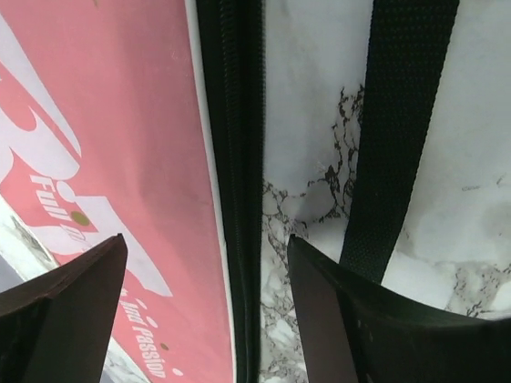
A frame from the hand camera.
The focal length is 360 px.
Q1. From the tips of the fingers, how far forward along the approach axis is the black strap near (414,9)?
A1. 10 millimeters

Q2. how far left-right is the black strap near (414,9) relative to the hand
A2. 53 millimeters right

